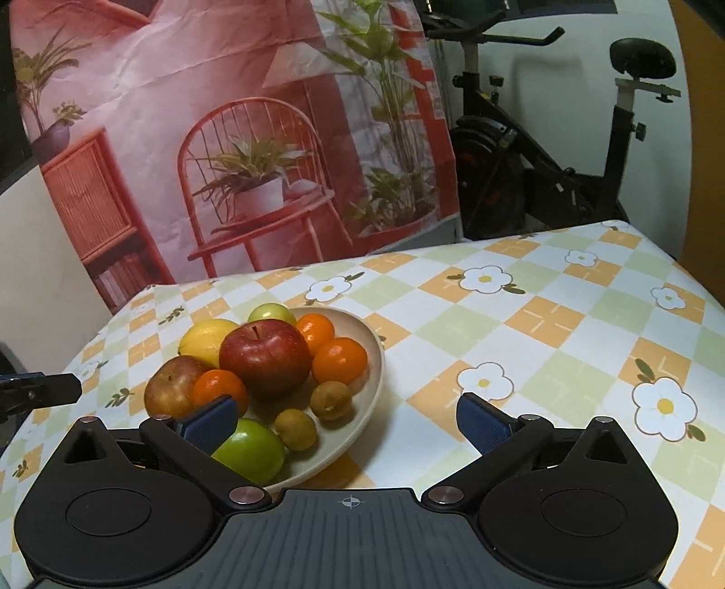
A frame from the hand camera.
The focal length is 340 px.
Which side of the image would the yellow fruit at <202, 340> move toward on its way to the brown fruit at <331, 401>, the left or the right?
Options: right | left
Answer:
right
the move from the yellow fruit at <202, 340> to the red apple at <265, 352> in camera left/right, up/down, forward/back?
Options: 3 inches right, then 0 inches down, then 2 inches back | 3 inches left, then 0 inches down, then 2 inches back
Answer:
3 inches right, then 0 inches down, then 2 inches back
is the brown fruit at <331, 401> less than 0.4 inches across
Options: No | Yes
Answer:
No
